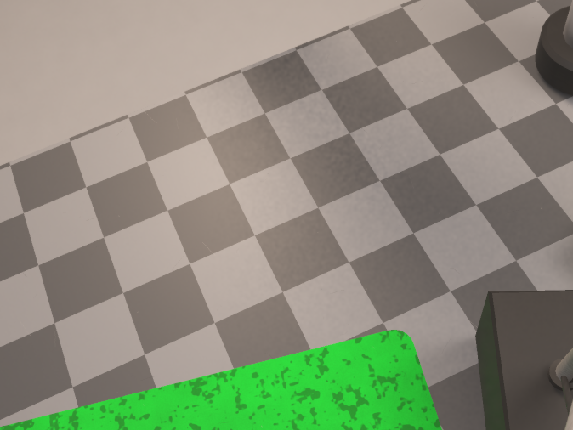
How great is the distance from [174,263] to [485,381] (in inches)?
9.76

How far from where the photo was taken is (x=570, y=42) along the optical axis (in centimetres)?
58.8

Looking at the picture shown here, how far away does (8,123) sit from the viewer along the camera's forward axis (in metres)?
1.576

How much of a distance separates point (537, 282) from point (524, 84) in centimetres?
19.0

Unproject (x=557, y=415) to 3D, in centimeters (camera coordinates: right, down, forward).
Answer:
(15.0, 11.1, 39.9)

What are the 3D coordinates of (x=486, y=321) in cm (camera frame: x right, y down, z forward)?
(12.6, 6.7, 45.3)

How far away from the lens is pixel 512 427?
398mm

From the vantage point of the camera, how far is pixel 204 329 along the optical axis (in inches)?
20.99

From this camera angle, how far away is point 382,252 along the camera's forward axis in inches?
21.64

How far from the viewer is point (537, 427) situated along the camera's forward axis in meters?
0.396

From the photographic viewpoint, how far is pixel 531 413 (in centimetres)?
40.1

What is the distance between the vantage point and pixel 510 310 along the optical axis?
43.4cm

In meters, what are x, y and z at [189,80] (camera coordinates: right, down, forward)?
(-0.214, -0.296, 1.584)

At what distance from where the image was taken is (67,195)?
24.08 inches
